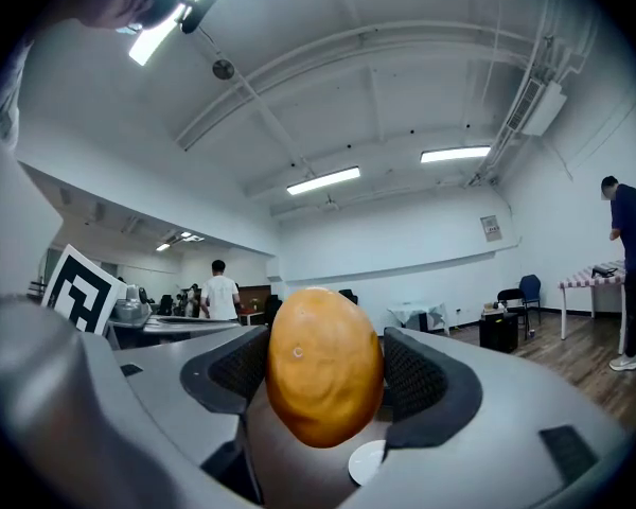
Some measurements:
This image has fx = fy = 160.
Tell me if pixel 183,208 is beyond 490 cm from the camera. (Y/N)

N.

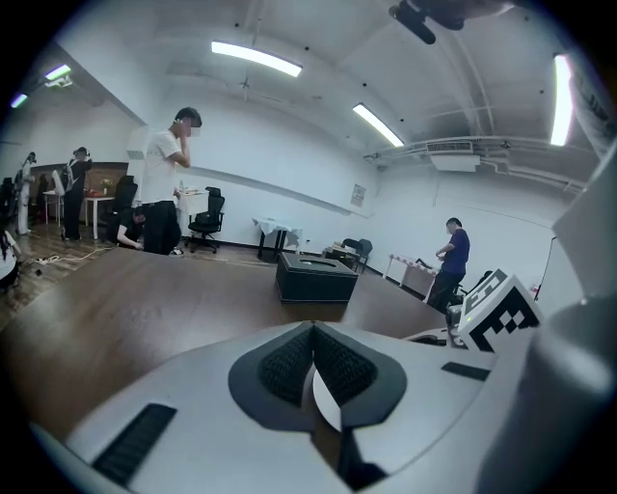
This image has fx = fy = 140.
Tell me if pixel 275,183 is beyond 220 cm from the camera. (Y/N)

Y.

